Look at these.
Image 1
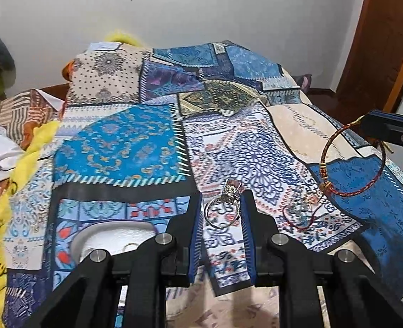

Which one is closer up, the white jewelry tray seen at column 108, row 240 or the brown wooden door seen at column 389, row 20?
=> the white jewelry tray
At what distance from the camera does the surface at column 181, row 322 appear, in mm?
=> 153 millimetres
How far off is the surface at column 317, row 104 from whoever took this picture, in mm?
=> 1867 millimetres
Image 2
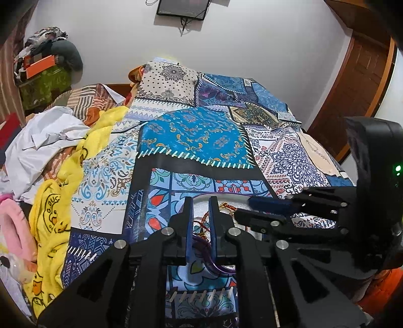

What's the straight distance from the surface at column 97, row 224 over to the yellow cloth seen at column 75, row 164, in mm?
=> 265 millimetres
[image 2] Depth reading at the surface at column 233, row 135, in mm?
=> 333 millimetres
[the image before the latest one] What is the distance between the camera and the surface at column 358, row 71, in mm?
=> 1551 millimetres
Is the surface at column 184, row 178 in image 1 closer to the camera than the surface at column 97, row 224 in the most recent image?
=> no
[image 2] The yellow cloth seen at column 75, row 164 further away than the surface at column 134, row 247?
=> yes
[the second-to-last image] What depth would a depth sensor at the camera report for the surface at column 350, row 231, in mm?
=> 185 millimetres
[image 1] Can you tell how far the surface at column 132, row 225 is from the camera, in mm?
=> 220 millimetres
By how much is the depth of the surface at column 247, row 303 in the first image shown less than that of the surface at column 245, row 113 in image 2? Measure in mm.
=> 337 millimetres
